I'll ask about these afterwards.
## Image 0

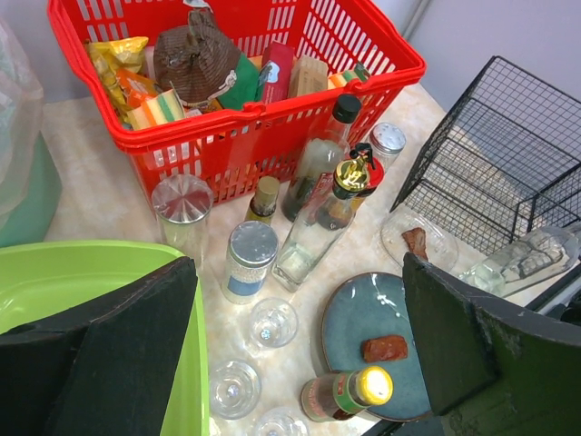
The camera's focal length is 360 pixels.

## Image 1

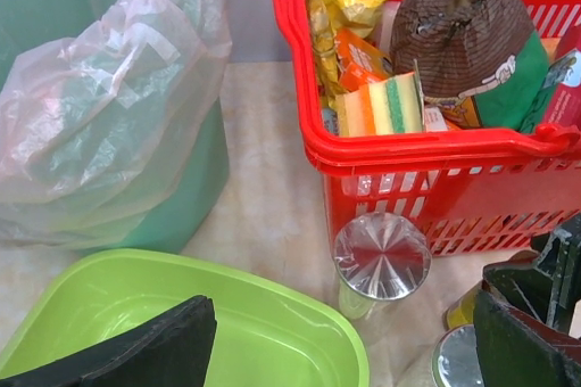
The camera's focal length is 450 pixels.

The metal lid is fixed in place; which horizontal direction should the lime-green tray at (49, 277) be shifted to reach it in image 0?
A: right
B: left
A

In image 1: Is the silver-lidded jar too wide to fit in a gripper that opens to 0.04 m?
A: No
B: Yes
B

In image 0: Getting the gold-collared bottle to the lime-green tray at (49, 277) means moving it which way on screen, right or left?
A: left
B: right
A

